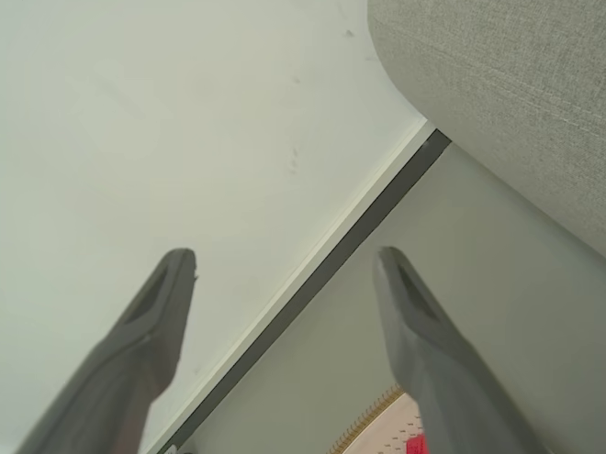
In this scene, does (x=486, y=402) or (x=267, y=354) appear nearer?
(x=486, y=402)

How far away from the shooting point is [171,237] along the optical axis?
719 mm

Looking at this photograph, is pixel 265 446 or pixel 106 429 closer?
pixel 106 429

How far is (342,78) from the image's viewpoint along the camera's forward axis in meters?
0.643

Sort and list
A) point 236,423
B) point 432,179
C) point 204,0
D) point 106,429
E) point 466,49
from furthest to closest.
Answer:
point 236,423
point 432,179
point 204,0
point 466,49
point 106,429

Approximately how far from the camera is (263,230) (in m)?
0.756

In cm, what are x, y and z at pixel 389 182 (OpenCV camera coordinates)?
(14.6, -7.3, 73.9)

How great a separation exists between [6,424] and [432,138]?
1.021 meters

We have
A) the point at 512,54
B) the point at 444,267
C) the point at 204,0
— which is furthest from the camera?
the point at 444,267

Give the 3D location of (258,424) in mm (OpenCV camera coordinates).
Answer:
(-86, 388, 839)

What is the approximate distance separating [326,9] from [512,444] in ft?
2.022

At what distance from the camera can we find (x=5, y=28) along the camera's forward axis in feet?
1.735

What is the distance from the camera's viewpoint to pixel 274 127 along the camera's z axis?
0.661 meters

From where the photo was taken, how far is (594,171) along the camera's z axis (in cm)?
21.4

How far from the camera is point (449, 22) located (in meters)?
0.305

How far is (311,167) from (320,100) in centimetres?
10.7

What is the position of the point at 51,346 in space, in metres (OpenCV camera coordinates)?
(-0.469, 0.223, 0.800)

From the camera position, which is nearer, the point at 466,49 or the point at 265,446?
the point at 466,49

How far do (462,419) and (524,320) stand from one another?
523mm

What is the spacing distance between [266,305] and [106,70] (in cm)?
48.6

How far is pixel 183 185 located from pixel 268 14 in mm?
274

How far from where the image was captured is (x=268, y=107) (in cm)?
64.5

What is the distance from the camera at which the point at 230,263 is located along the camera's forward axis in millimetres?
777
